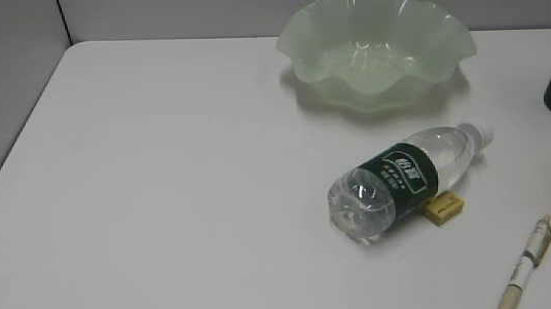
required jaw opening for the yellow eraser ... 22 millimeters
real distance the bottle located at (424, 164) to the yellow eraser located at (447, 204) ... 50 millimeters
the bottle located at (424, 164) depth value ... 428 millimeters
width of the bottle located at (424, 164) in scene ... 54 millimeters
